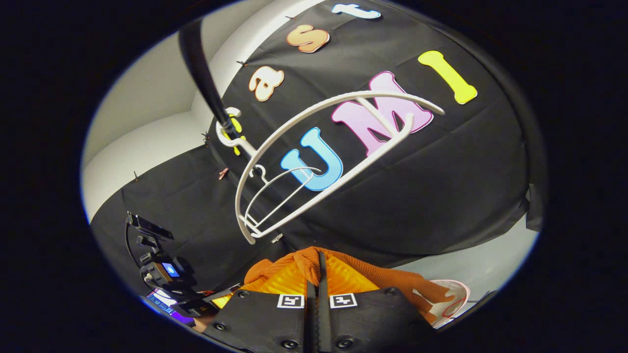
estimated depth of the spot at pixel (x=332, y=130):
65.7 cm
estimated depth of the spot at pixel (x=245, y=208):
112.4 cm
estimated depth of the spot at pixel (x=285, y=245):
109.1 cm
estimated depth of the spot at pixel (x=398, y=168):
59.9 cm
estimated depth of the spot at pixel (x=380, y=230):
77.3 cm
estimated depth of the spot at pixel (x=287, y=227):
103.1 cm
